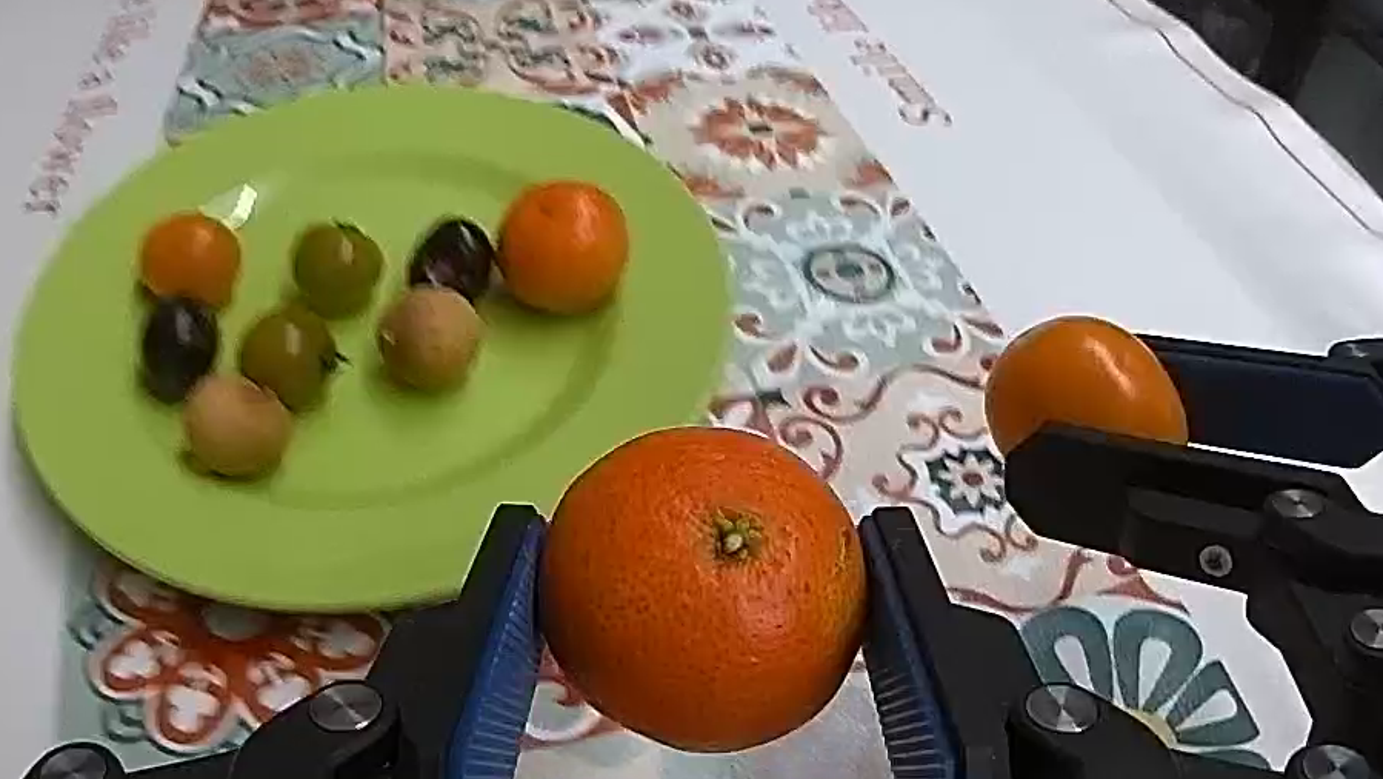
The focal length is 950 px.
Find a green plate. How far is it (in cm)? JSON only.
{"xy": [383, 491], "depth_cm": 22.7}
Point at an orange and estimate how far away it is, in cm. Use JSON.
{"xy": [699, 561], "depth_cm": 9.8}
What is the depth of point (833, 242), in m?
0.332
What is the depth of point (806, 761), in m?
0.192
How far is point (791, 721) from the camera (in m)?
0.102
